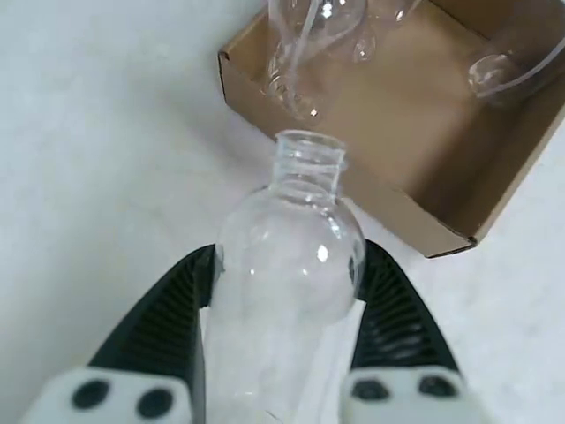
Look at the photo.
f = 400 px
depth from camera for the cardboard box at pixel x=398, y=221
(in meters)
0.239

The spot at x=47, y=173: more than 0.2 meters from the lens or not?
Yes

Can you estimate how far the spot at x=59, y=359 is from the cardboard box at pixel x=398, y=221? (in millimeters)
204

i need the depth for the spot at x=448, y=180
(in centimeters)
27.0

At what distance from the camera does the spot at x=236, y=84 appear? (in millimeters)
233

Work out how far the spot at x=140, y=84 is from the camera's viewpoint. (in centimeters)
26.2

